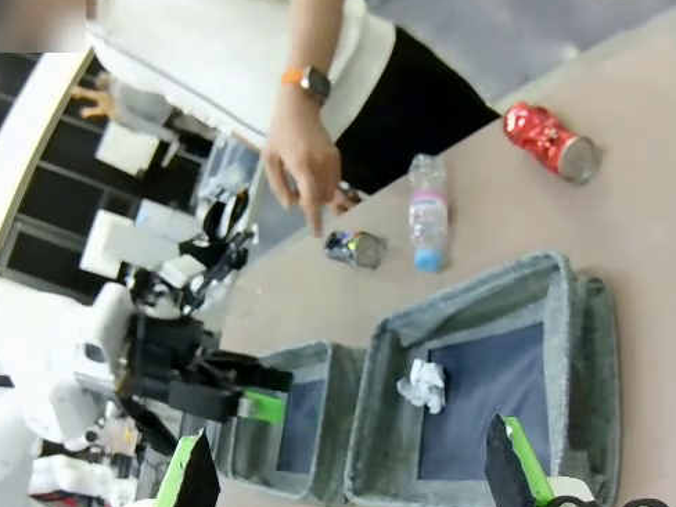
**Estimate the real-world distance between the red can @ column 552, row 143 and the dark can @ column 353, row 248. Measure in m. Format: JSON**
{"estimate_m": 0.351}

